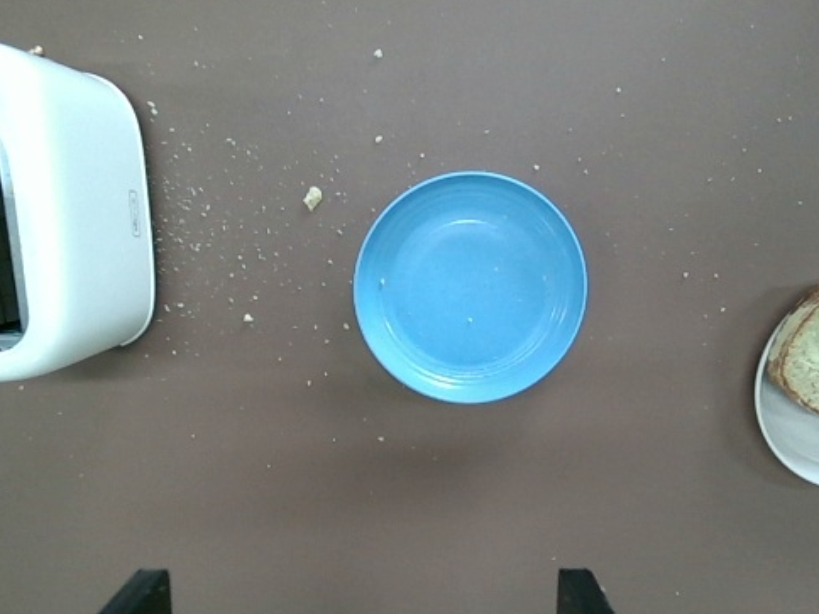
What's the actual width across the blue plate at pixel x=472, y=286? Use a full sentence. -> The blue plate at pixel x=472, y=286 has a width of 0.198 m.
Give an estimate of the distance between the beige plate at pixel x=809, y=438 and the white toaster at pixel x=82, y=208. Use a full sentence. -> The distance of the beige plate at pixel x=809, y=438 from the white toaster is about 0.632 m.
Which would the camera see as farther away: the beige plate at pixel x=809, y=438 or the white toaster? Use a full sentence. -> For the beige plate at pixel x=809, y=438 versus the white toaster, the deeper object is the beige plate.
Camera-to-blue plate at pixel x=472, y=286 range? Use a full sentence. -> The depth at the blue plate at pixel x=472, y=286 is 0.574 m.
